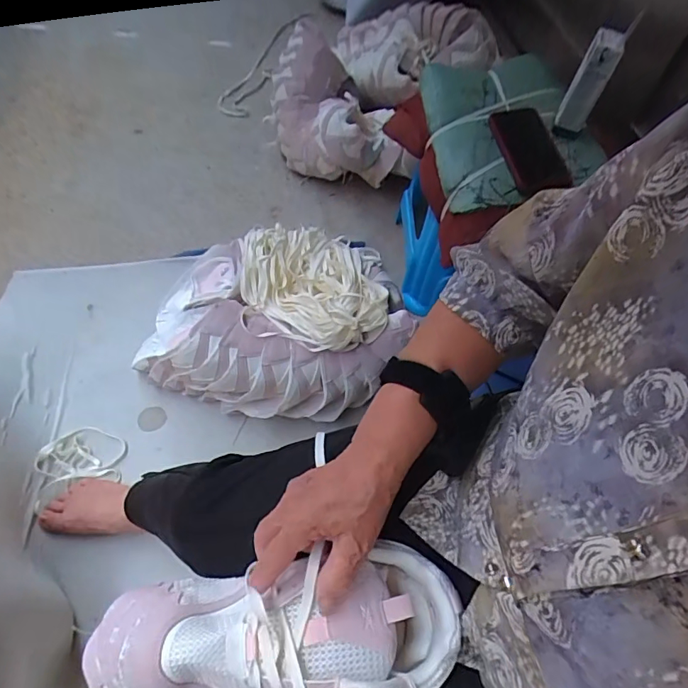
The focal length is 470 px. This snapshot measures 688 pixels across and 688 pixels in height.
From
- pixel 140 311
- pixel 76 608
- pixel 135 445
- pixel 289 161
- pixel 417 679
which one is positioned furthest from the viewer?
pixel 289 161

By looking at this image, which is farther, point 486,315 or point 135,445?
point 135,445

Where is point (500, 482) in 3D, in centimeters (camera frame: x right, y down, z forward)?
(10.0, 8.9, 30.2)

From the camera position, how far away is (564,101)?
0.74 metres

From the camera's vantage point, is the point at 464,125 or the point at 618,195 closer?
the point at 618,195

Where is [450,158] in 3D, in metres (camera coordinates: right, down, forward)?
(0.174, -0.302, 0.771)

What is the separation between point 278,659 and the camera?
1.082 feet

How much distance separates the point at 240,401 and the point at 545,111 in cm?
69.4

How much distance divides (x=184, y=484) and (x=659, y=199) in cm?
45.0

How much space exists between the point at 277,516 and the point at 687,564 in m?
0.25

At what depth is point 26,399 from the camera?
33.96 inches

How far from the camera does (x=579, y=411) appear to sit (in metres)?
0.26

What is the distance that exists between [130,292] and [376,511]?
2.808 ft

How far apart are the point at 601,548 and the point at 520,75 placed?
0.93 m

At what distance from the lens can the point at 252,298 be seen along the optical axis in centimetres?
81.0

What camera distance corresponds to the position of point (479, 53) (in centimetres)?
110.1

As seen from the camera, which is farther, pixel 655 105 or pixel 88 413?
pixel 655 105

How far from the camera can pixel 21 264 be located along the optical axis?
1027 millimetres

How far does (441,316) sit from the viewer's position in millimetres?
367

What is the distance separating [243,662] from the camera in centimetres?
33.1

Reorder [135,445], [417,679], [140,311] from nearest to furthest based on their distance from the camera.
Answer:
[417,679], [135,445], [140,311]

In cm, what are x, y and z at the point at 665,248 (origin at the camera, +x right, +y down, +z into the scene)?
(15.9, -4.7, 23.4)
